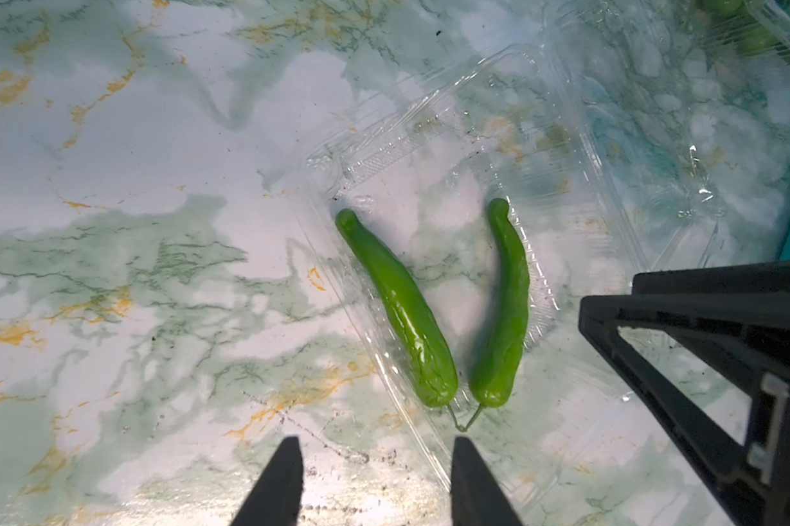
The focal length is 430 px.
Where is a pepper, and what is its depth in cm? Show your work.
Location: (434, 377)
Edge pixels: (363, 225), (448, 403)
Apparent size = √((448 − 363)² + (403 − 225)²) = 197 px
Actual size ≈ 9.2 cm
Distance from the camera = focal length × actual size / apparent size = 430 × 9.2 / 197 = 20.1 cm
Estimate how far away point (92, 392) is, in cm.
18.0
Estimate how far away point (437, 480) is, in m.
0.23
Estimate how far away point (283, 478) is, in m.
0.08
